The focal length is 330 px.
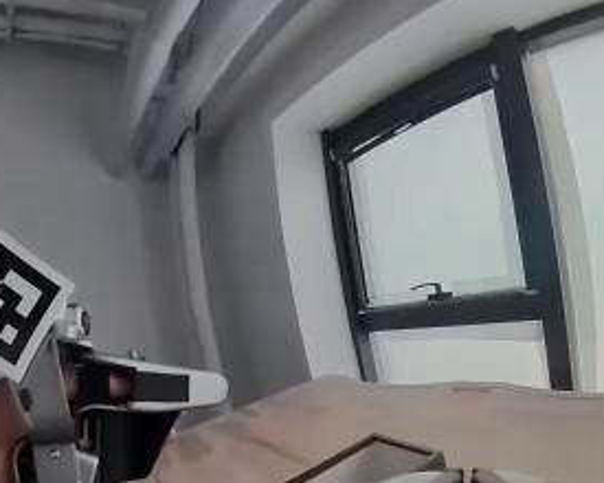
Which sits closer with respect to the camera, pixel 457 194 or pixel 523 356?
pixel 523 356

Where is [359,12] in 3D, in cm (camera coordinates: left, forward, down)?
(-12.5, 109.8, -79.1)

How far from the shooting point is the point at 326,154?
163.9 cm

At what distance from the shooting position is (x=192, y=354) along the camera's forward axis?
1.991 metres

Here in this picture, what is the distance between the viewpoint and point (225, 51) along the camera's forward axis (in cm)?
132.7

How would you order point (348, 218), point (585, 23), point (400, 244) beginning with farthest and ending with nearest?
point (348, 218) > point (400, 244) > point (585, 23)

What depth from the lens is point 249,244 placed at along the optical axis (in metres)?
1.738

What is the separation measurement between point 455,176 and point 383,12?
2.003 feet

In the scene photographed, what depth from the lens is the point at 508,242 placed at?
0.963 metres

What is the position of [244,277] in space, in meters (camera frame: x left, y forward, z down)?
(0.290, 1.809, 0.177)

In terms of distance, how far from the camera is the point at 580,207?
2.475ft

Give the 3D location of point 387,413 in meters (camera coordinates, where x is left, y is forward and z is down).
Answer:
(-0.168, 0.686, 0.391)

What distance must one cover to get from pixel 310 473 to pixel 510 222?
3.198 ft

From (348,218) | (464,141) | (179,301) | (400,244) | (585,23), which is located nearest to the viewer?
(585,23)

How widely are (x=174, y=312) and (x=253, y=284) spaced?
2.530 ft

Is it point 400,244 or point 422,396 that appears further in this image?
point 400,244

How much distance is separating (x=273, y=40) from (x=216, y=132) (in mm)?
804

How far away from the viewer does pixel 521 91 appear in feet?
2.754

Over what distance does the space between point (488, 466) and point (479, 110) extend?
1.122 m

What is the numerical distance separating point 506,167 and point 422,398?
72.7cm

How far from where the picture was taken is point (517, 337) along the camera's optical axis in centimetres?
90.7

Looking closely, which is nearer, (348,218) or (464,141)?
(464,141)

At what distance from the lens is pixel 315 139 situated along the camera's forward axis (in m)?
1.639
